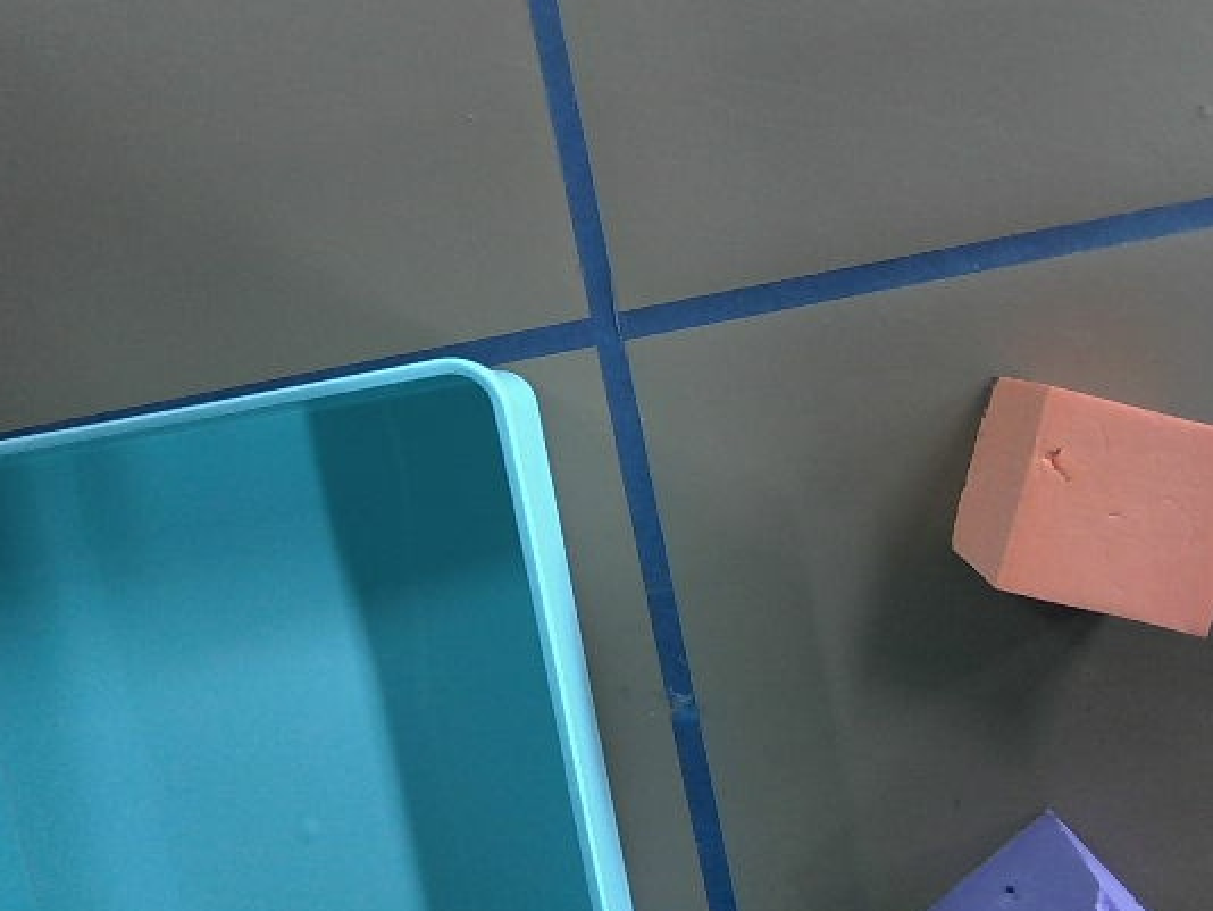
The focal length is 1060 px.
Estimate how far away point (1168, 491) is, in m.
0.30
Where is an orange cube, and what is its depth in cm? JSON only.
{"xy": [1098, 503], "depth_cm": 30.4}
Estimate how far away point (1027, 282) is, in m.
0.36
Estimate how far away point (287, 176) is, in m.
0.36
